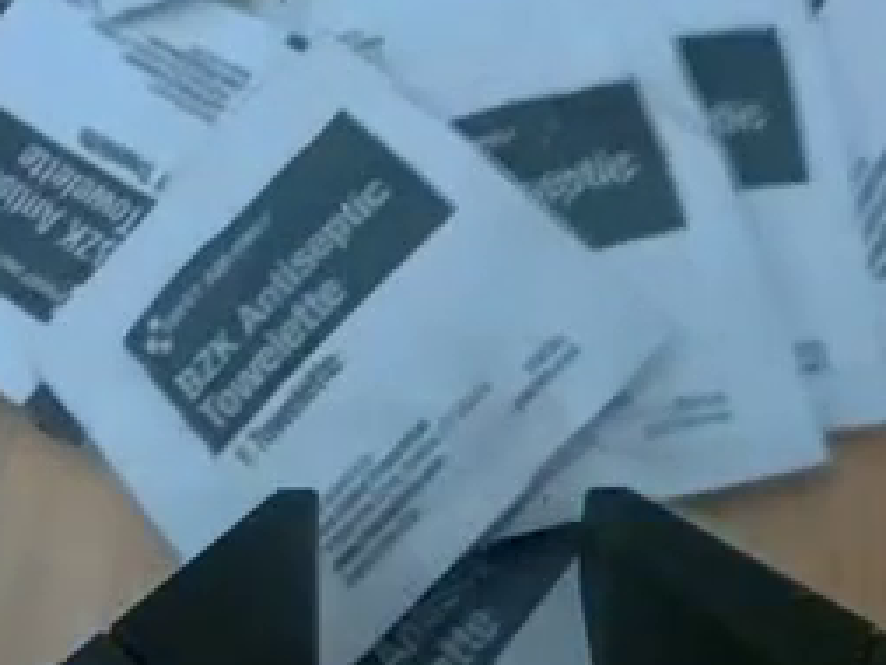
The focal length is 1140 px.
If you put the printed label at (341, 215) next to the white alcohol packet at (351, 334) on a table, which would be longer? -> white alcohol packet
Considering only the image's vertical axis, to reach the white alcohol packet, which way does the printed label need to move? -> down
